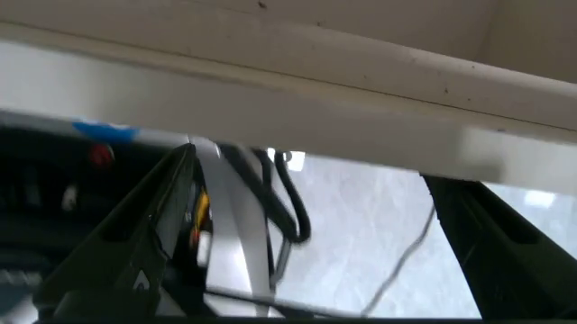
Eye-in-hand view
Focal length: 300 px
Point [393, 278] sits 81.8 cm from the camera.
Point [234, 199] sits 41.9 cm from the camera.
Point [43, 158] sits 37.0 cm from the camera.
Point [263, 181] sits 42.7 cm from the camera.
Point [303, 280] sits 81.3 cm from the camera.
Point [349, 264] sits 78.2 cm from the camera.
